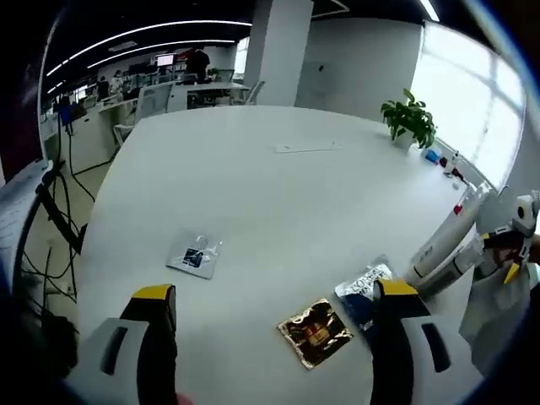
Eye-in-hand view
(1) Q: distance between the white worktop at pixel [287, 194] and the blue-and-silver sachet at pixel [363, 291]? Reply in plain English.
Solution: The straight-line distance between the white worktop at pixel [287, 194] and the blue-and-silver sachet at pixel [363, 291] is 204 mm.
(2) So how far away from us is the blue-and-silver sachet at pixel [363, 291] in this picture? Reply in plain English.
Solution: From the lens, the blue-and-silver sachet at pixel [363, 291] is about 184 mm away.
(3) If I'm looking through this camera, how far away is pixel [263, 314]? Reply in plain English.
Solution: As far as I can tell, pixel [263, 314] is 161 mm from the camera.
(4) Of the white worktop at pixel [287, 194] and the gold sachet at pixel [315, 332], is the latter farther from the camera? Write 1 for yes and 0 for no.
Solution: 0
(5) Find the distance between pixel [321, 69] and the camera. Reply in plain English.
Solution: Relative to the camera, pixel [321, 69] sits at a depth of 2595 mm.
